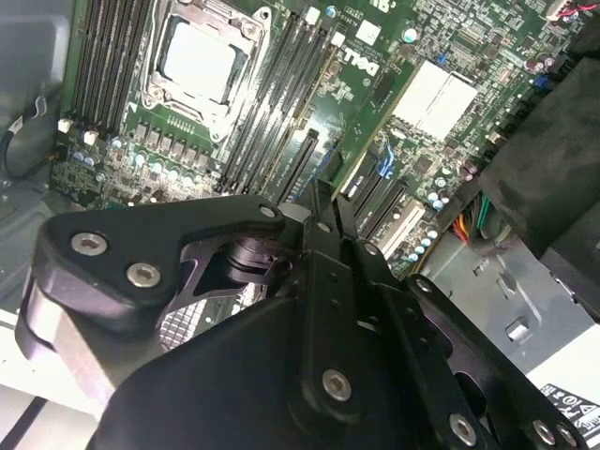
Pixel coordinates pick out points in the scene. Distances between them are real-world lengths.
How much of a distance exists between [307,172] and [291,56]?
88 millimetres

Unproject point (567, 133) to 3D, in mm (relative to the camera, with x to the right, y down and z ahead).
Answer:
(152, -50, 208)

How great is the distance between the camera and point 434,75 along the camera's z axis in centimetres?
25.0

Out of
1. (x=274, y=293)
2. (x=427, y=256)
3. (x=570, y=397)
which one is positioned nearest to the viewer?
(x=274, y=293)

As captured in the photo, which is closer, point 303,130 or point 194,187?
point 303,130

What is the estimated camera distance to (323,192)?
0.16 m

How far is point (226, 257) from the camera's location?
0.371 ft

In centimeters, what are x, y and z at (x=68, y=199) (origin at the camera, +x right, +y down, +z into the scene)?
(-20.5, -2.0, 32.8)

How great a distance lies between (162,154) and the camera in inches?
11.94

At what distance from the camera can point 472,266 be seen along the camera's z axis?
27.4 centimetres

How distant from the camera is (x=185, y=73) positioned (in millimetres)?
263

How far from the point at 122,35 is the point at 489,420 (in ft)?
0.98

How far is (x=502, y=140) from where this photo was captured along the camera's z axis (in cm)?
26.8

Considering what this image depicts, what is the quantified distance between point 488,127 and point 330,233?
211mm

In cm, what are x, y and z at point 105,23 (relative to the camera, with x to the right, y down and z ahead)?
(-13.3, -13.7, 25.3)

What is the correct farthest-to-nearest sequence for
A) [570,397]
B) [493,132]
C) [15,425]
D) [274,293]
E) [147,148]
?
[15,425] → [147,148] → [493,132] → [570,397] → [274,293]

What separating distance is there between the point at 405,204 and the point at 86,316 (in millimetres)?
276

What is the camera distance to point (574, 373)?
0.19 m

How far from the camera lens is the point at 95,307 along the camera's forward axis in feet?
0.22

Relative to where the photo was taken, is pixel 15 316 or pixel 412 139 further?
pixel 412 139

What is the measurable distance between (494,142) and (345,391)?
0.860 feet

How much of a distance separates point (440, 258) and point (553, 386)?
131 millimetres

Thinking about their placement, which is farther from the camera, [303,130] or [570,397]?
[303,130]
